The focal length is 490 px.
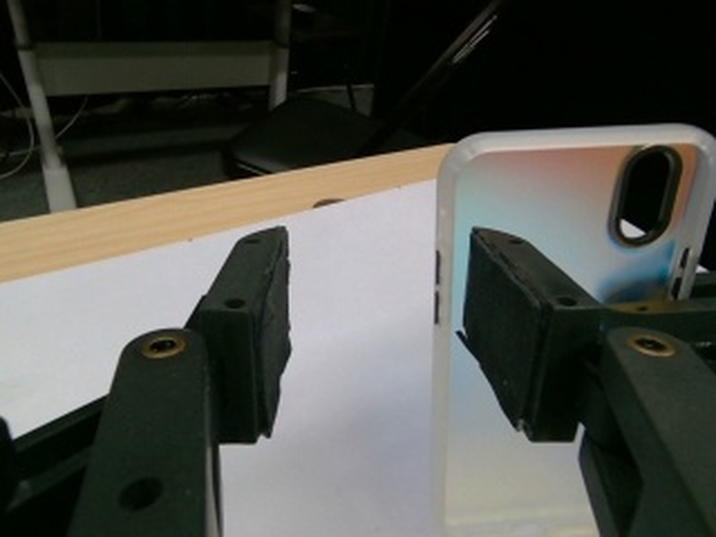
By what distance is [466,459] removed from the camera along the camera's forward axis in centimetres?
16.6

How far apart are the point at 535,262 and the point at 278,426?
196 mm

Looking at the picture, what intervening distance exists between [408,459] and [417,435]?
16 mm

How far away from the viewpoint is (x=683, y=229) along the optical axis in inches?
5.46

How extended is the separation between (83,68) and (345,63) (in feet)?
3.729

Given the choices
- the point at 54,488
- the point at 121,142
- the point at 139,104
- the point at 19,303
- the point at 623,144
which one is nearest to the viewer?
the point at 54,488

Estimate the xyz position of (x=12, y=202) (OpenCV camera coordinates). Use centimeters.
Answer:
(-97.3, -18.6, 133.0)

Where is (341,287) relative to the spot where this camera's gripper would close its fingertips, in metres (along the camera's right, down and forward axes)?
(-0.018, 0.006, 0.228)

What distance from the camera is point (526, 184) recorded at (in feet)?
0.446

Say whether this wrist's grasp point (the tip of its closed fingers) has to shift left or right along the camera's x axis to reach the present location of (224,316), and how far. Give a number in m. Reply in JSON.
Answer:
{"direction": "left", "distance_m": 0.027}

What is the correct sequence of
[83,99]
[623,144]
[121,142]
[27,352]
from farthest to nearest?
1. [121,142]
2. [83,99]
3. [27,352]
4. [623,144]

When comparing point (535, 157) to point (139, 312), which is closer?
point (535, 157)

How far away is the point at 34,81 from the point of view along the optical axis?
49.87 inches

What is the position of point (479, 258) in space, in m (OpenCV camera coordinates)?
(0.025, -0.002, 0.099)

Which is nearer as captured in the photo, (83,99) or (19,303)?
(19,303)

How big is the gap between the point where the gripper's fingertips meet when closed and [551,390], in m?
0.045

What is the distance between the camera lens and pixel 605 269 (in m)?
0.149

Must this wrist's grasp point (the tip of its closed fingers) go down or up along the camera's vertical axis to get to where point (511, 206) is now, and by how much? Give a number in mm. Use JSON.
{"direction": "up", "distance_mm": 25}

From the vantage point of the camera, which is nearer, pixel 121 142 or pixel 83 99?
pixel 83 99

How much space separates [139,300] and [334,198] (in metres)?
0.217

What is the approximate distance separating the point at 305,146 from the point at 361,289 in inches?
25.57

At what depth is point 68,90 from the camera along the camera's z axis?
1355mm

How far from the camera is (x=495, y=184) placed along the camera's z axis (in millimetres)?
135

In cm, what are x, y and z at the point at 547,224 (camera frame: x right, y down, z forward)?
(5.5, -1.3, 14.3)

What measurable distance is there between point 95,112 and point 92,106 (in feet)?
0.090

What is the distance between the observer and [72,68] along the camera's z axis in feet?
4.344

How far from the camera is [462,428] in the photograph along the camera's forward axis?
16.1 cm
